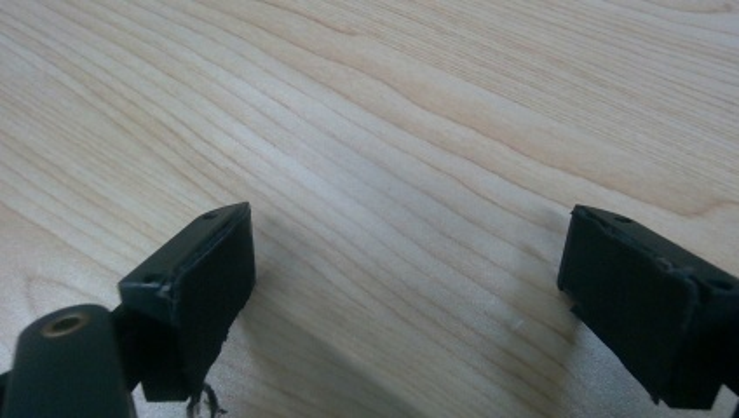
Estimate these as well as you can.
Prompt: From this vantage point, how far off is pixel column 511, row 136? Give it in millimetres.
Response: Somewhere near 127mm.

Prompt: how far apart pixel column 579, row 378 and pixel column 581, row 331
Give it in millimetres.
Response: 12mm

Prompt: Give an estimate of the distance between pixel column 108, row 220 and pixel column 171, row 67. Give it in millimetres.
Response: Estimated: 61mm.

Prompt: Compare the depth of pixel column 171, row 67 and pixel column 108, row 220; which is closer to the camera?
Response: Should be pixel column 108, row 220.

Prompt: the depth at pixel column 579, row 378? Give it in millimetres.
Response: Around 101mm.

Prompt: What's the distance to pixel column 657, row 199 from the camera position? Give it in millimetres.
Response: Close to 117mm.

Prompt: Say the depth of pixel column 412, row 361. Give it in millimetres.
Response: Pixel column 412, row 361 sits about 103mm away.

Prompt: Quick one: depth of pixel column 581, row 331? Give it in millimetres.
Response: It's roughly 104mm from the lens.

